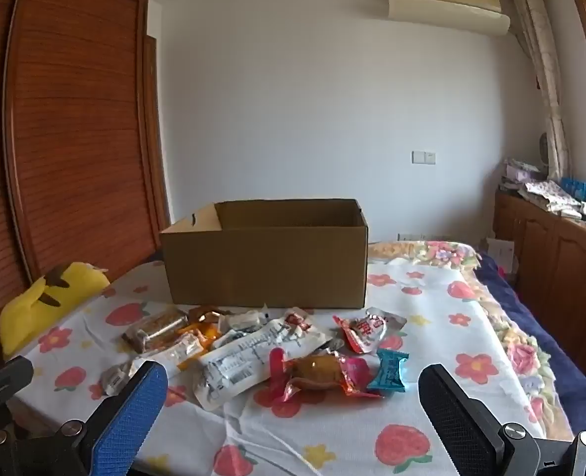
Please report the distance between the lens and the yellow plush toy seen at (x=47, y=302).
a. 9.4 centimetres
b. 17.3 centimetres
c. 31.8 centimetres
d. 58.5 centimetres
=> d
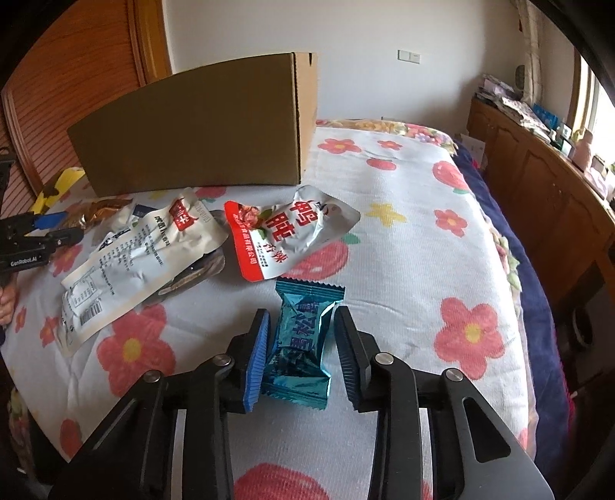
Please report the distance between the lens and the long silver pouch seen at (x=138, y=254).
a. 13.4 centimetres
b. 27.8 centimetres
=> a
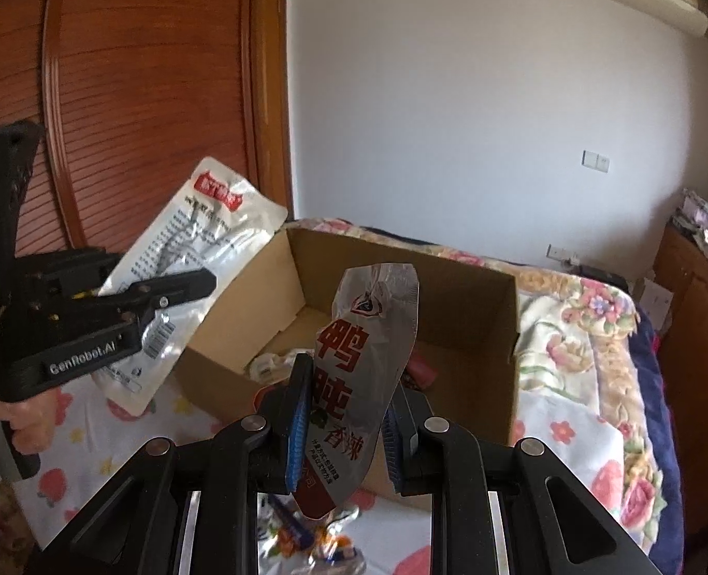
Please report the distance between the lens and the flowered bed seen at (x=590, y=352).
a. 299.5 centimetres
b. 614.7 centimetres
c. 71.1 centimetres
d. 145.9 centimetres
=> c
